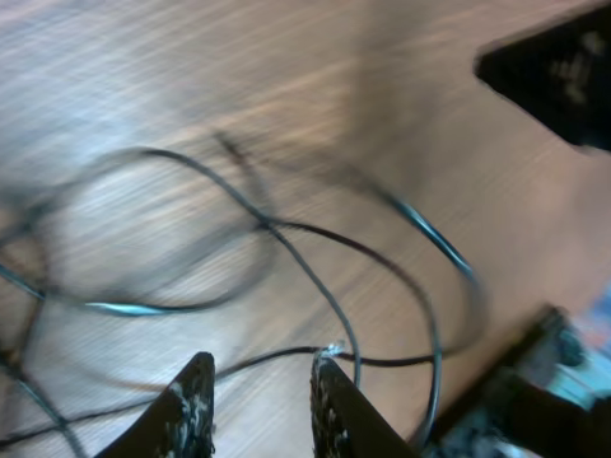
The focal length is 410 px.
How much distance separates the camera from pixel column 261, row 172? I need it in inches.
12.2 in
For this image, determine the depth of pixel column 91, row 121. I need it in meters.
0.242 m
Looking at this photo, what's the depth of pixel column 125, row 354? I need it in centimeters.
26.6 cm
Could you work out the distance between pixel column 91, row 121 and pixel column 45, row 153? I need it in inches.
1.3 in
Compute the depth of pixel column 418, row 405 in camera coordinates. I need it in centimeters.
43.1 cm
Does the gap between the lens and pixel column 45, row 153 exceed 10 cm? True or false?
True
